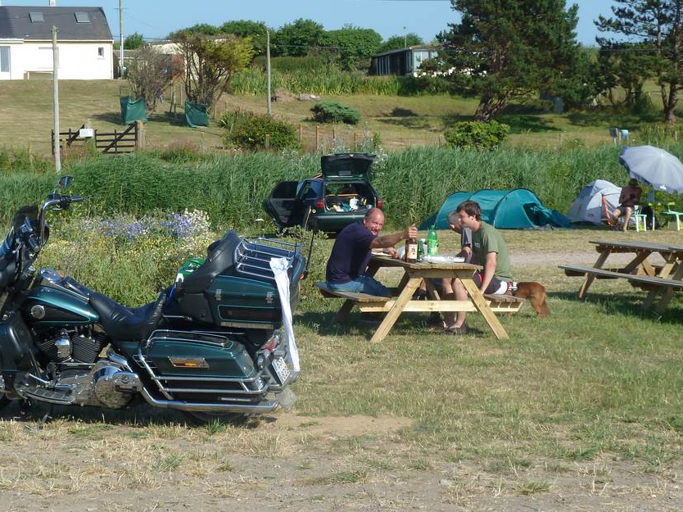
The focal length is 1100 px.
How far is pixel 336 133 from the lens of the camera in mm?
42230

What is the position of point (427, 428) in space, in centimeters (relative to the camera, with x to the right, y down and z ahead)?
(55, 111, 706)

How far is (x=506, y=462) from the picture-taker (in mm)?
6268

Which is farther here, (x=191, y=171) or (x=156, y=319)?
(x=191, y=171)

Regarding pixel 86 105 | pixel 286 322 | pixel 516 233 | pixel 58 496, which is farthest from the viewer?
pixel 86 105

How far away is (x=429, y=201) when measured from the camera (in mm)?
25217

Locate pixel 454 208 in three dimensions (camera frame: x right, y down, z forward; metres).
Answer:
(2.38, -1.00, 23.26)

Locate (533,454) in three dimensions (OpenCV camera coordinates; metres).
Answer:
(1.13, 1.17, 6.48)

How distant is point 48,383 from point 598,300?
7.69 m

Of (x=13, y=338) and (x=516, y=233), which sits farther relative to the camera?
(x=516, y=233)

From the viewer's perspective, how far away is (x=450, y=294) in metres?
10.9

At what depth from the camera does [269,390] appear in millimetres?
6930

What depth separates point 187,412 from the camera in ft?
23.4

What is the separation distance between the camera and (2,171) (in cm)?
2795

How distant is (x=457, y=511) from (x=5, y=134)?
37737mm

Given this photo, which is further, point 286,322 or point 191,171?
point 191,171

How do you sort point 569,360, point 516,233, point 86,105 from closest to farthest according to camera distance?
point 569,360 < point 516,233 < point 86,105

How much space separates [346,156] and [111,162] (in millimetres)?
4645

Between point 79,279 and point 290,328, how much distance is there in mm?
4853

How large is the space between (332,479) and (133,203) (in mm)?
15986

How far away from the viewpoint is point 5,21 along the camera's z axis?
5853 centimetres

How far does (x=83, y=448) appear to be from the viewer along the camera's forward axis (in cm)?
661

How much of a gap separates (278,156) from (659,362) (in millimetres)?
16775
